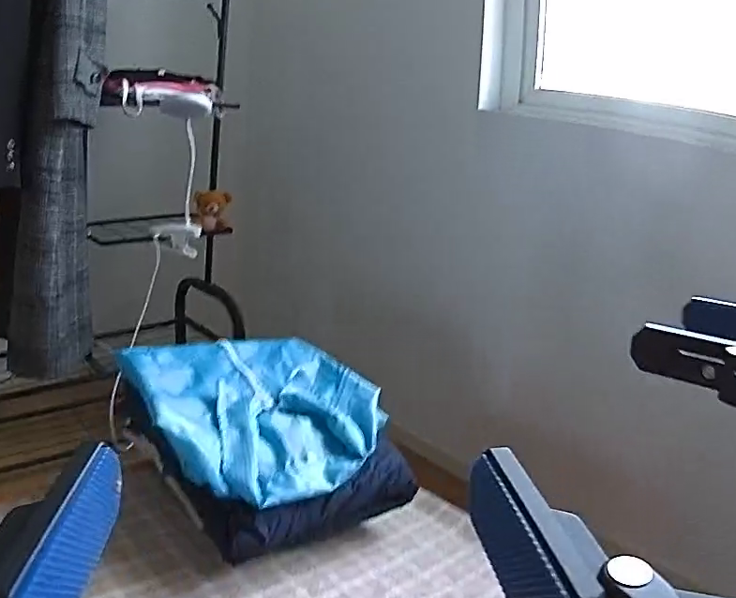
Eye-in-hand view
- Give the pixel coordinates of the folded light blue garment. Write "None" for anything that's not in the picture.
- (263, 413)
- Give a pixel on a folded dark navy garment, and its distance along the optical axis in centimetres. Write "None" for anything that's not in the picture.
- (315, 513), 61 centimetres
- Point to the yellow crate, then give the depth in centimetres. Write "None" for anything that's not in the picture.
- None
